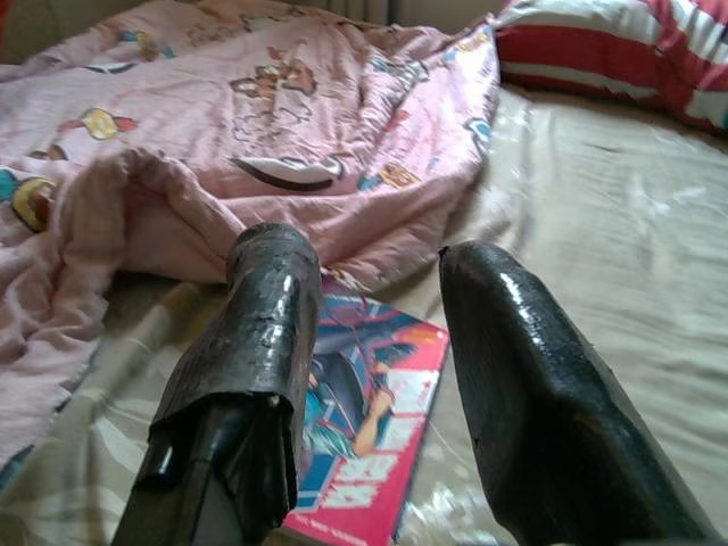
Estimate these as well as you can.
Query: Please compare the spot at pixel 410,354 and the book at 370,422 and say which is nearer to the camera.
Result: the book at 370,422
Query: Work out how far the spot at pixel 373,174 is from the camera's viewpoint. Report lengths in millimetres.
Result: 637 millimetres
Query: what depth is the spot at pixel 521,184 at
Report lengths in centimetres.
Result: 67.6 centimetres
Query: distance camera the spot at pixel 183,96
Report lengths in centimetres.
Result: 83.3 centimetres
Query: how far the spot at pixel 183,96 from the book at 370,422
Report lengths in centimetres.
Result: 73.4 centimetres
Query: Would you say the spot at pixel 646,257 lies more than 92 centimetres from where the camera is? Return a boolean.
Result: false
